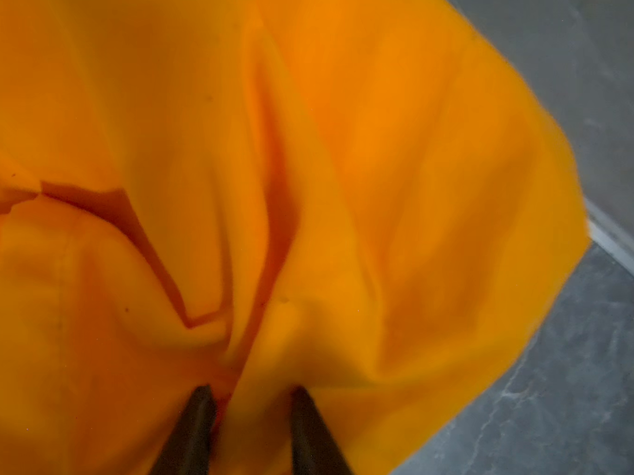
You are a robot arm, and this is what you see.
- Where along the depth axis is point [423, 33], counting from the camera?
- Relative to the camera, point [423, 33] sits at a depth of 3.2 inches.
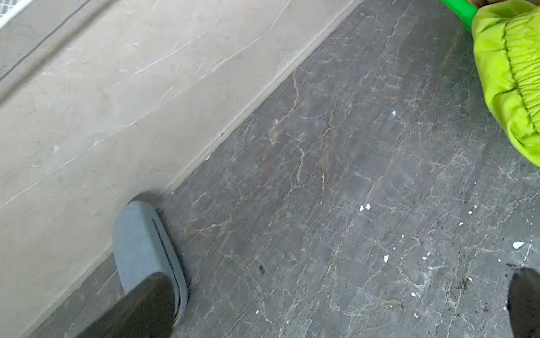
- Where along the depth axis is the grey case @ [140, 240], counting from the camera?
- Relative to the camera, the grey case @ [140, 240] sits at a depth of 18.8 inches.
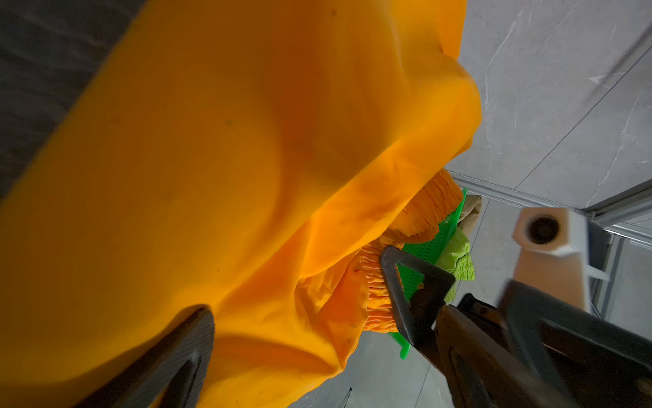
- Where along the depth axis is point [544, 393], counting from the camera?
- Relative to the camera, point [544, 393] sits at a depth of 2.3 inches.
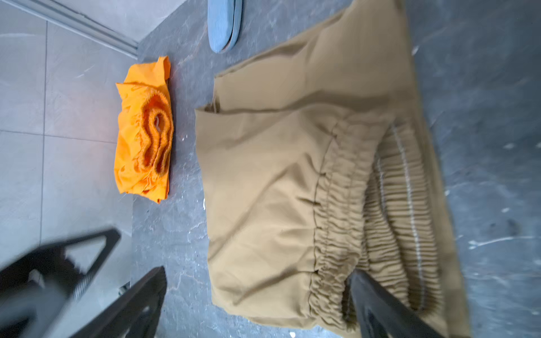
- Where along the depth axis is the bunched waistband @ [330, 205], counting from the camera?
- Relative to the camera, the bunched waistband @ [330, 205] sits at a depth of 6.4 inches.
